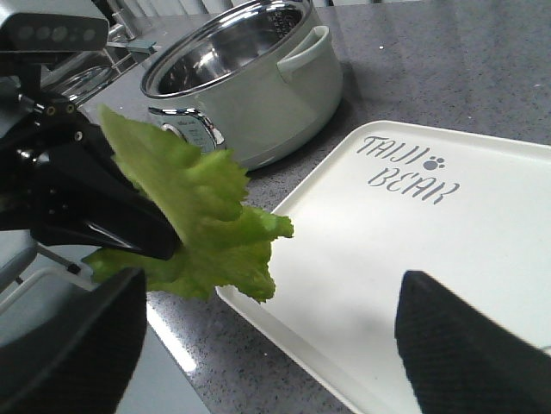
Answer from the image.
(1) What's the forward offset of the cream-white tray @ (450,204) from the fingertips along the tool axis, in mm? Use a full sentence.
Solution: The fingertips would draw even with the cream-white tray @ (450,204) after a forward move of 240 mm.
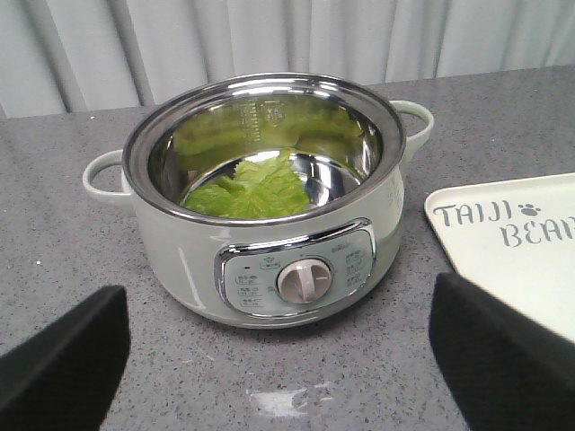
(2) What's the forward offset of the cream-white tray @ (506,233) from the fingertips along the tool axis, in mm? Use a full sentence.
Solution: The fingertips would draw even with the cream-white tray @ (506,233) after a forward move of 297 mm.
